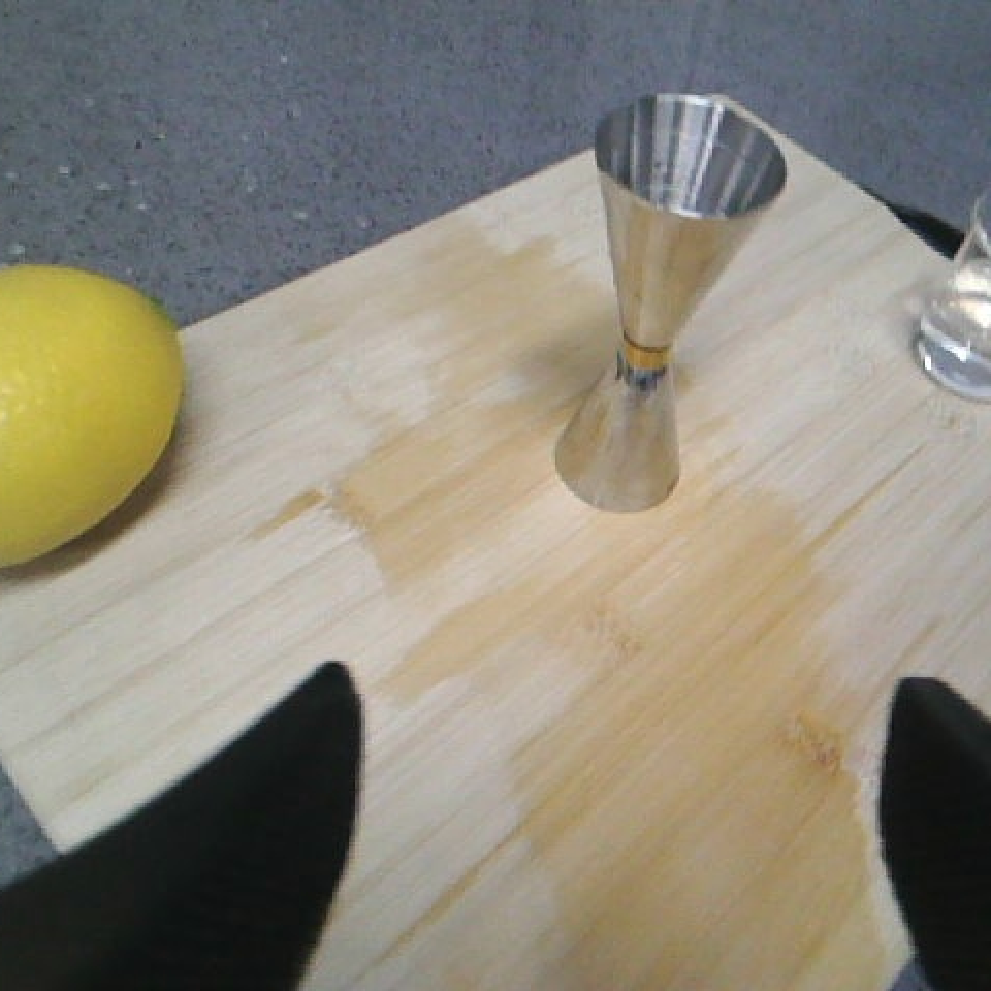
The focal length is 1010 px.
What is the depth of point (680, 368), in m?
0.365
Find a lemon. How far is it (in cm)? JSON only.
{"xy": [52, 409], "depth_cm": 24.1}
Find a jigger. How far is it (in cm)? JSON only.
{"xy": [655, 300], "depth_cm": 26.2}
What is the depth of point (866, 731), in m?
0.284
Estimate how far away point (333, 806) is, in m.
0.104
